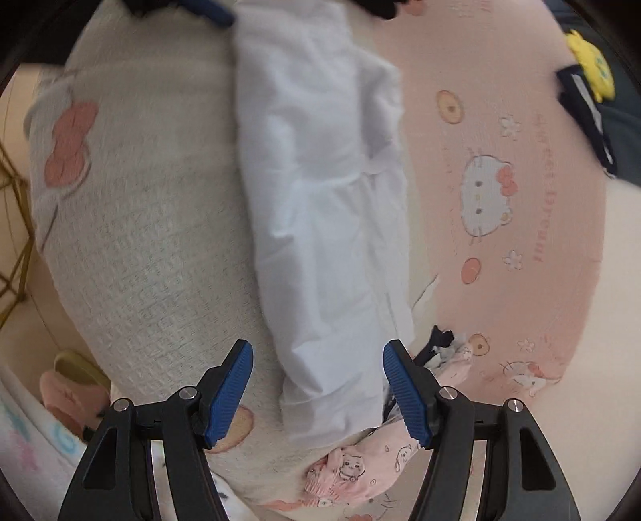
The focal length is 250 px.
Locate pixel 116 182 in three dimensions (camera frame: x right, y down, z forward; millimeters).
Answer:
(-95, -42, 80)

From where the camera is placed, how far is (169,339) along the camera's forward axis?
11.0 cm

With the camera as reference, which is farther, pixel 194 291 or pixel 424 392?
pixel 194 291

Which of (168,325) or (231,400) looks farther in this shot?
(168,325)

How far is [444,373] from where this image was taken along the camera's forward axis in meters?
0.343

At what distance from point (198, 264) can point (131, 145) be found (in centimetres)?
7.4

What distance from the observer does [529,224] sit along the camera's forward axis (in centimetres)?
40.0

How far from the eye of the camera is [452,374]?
0.348 metres

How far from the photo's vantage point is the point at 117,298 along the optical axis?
8.9 centimetres

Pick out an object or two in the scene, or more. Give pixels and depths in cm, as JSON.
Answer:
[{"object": "pink printed garment", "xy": [369, 460], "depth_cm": 22.9}]

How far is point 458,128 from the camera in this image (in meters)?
0.337

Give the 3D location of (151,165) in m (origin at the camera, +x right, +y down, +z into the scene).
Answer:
(-0.082, -0.052, 0.091)

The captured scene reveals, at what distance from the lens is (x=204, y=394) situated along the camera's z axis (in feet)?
0.223

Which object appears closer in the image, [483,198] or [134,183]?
[134,183]

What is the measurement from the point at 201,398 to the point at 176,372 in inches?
2.52

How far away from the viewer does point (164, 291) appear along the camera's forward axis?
0.106 metres

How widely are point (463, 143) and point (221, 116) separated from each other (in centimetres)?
43.1

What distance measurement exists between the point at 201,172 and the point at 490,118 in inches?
19.29
